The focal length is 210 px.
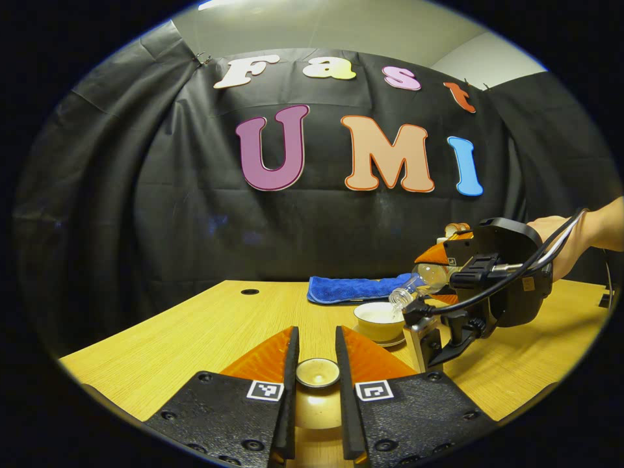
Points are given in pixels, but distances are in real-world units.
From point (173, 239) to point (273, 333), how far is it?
0.51 meters

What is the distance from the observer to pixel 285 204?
65.4 cm

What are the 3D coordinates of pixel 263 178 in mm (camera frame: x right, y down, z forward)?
(-156, -203, 634)

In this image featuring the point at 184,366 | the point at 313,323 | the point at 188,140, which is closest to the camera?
the point at 184,366

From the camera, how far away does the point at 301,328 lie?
326 millimetres

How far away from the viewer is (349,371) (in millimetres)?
81

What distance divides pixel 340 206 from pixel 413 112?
1.835ft

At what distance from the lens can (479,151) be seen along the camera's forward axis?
628 millimetres

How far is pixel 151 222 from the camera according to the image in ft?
1.75

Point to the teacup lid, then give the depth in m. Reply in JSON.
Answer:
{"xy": [318, 372], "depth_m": 0.092}

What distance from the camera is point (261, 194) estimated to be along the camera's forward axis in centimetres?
66.0

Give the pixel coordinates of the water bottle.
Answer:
[419, 286]

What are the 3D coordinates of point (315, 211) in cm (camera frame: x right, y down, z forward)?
(1.1, -8.0, 65.1)

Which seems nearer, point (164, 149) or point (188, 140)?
point (164, 149)

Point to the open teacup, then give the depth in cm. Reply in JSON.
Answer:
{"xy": [380, 320], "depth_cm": 24.5}

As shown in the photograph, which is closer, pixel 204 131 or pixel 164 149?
pixel 164 149

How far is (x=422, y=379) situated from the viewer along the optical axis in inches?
2.28

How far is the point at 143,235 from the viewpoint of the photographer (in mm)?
513

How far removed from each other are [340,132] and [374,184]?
0.23m

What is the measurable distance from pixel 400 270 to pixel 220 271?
633 millimetres

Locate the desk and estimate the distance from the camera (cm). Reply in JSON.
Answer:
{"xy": [208, 325], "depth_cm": 30.7}
